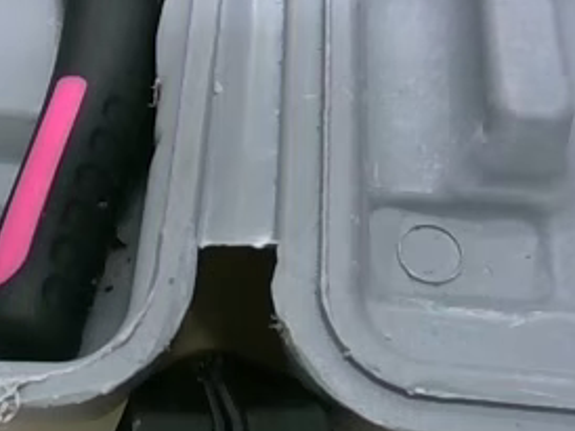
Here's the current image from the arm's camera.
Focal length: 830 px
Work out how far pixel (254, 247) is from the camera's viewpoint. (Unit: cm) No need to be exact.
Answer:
8 cm.
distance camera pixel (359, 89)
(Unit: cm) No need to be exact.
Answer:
9 cm.
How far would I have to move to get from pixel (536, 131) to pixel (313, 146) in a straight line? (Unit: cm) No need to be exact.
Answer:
3 cm.
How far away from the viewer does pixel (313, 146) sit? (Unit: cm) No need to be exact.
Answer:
9 cm.
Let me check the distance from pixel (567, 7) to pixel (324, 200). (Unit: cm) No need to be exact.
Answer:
5 cm.
